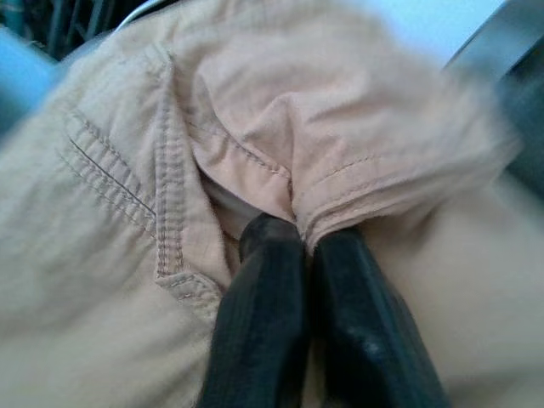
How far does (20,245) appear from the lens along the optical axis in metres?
0.100

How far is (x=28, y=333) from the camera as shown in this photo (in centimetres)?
9.6

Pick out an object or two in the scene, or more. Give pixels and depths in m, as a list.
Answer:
- tan garment (127, 171): 0.100 m

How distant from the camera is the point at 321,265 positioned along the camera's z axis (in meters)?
0.067

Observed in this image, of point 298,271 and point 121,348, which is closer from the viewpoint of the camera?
point 298,271

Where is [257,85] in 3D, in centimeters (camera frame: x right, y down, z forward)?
(-0.3, -3.2, 9.8)

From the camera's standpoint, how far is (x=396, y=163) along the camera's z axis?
0.082 meters

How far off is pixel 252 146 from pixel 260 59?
26mm

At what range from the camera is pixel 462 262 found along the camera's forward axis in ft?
0.288

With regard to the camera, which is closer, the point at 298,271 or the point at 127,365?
the point at 298,271

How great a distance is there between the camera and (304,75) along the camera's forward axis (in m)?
0.097

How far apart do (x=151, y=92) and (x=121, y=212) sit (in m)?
0.037

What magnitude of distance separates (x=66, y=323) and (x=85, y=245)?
21 mm

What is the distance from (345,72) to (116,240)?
8.0 centimetres

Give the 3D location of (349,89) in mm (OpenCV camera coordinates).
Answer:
(20, -27, 87)

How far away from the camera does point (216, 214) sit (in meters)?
0.096

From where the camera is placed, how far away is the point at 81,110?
0.116 metres
